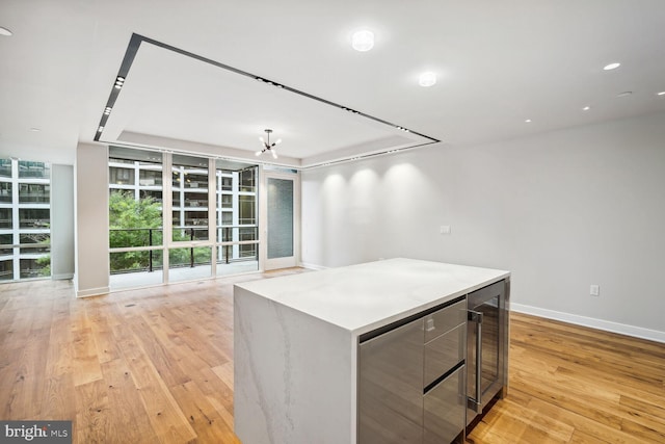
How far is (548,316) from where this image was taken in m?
4.08

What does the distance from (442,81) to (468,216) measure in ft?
8.96

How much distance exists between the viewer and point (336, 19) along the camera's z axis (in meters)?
1.84

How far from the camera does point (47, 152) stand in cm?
513

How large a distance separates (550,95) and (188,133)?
5010mm

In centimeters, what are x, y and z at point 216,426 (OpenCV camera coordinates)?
(-74, 130, 193)

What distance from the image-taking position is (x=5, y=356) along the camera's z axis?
2885 millimetres

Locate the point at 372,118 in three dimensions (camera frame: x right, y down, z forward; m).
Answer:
(0.49, -1.27, 3.72)

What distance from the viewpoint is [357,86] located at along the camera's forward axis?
2807 mm

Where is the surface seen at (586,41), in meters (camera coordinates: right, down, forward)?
(1.68, -1.19, 2.00)

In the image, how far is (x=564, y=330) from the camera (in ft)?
12.0

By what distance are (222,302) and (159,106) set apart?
287 cm

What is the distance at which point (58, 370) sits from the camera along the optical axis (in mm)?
2623

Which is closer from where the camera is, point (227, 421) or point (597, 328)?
point (227, 421)

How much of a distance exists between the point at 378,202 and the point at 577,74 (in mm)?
3878

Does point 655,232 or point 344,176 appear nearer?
point 655,232

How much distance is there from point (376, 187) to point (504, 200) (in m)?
2.38

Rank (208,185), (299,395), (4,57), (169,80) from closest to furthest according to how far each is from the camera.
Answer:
(299,395), (4,57), (169,80), (208,185)

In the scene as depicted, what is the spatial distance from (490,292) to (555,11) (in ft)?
5.65

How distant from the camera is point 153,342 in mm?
3217

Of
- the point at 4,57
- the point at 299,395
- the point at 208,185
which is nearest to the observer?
the point at 299,395

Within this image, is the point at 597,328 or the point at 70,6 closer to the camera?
the point at 70,6

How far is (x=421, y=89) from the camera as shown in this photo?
284 cm
